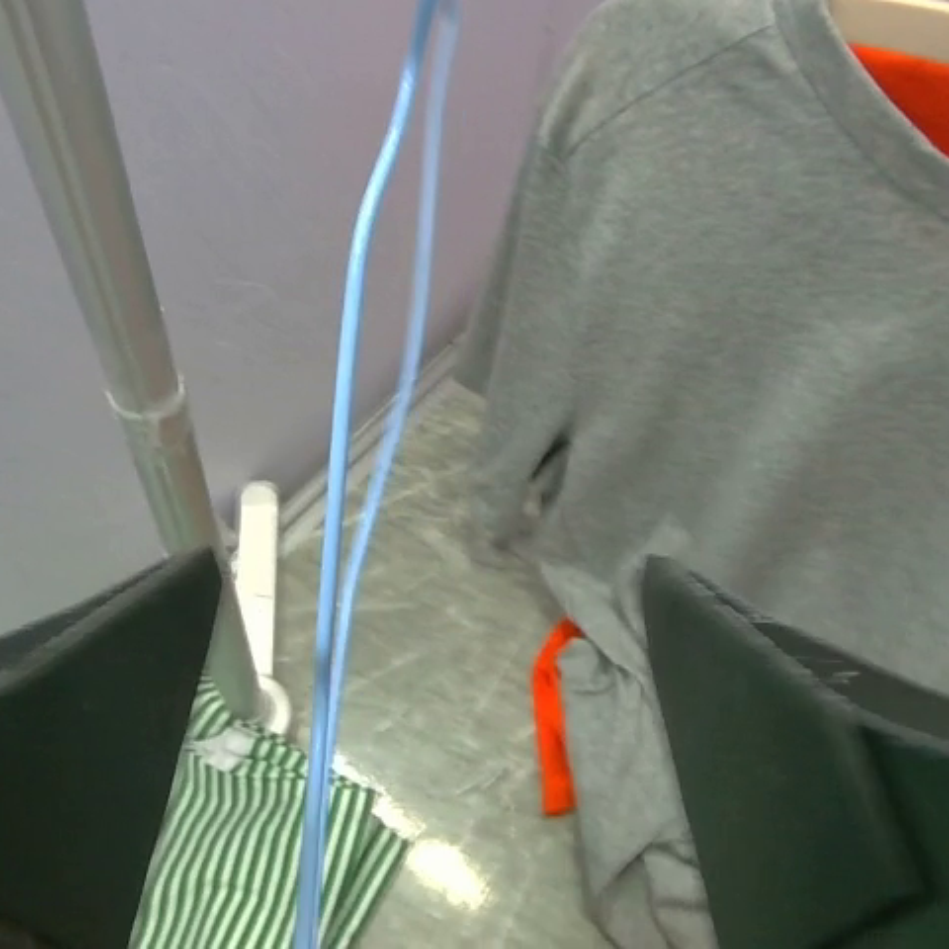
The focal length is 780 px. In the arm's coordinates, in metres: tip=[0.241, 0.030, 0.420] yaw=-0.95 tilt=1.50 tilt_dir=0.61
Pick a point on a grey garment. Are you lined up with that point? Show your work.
Grey garment: at (803, 341)
Going straight down, the gripper lands at: (366, 879)
Error right in the image ≈ 0.165 m
Error up in the image ≈ 0.170 m
Image right, in the arm's axes = (cos(yaw), sin(yaw)) = (cos(-0.95), sin(-0.95)) = (0.582, -0.813)
Image up, in the arm's axes = (-sin(yaw), cos(yaw)) = (0.813, 0.582)
Move = error right × image right + error up × image up = 0.165 × (0.582, -0.813) + 0.170 × (0.813, 0.582) = (0.234, -0.035) m
Target = tip + move = (0.241, 0.030) + (0.234, -0.035) = (0.475, -0.005) m
Length of the move = √(0.234² + (-0.035)²) = 0.237 m
Lined up (within 0.02 m)? 0.237 ≥ 0.02, so no
